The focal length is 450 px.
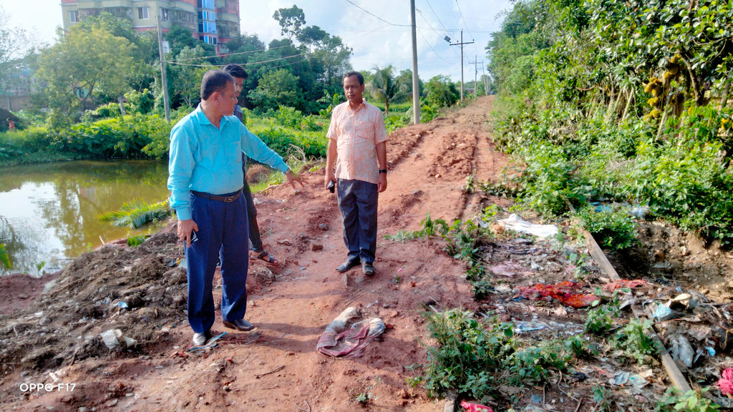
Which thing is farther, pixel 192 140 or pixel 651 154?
pixel 651 154

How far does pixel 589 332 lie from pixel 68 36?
2968 cm

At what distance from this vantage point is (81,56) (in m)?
24.8

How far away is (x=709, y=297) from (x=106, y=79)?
30.2 meters

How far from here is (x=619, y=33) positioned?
8.65 m

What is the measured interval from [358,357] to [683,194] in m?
4.35

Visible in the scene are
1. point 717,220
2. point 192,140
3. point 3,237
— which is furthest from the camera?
point 3,237

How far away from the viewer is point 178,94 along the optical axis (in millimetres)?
34156

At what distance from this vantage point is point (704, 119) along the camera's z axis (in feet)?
19.9

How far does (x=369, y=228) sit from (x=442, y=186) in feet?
13.9

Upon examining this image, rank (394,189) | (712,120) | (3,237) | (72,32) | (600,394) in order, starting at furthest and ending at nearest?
(72,32) > (3,237) > (394,189) > (712,120) > (600,394)

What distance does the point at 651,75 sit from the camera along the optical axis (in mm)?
8102

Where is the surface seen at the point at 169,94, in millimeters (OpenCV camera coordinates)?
(-14120, -8021, 32219)

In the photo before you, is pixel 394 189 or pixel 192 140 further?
pixel 394 189

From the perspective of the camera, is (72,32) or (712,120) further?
(72,32)

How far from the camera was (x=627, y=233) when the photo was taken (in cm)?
501

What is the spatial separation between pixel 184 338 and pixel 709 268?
208 inches

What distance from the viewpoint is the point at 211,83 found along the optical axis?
299 centimetres

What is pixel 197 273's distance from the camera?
3.16 metres

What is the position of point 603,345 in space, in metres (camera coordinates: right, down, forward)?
(1.62, 0.95, 3.08)

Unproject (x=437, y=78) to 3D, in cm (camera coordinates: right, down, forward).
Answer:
(525, -952, 3353)

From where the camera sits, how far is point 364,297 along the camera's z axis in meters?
3.91

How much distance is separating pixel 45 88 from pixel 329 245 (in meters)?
27.2
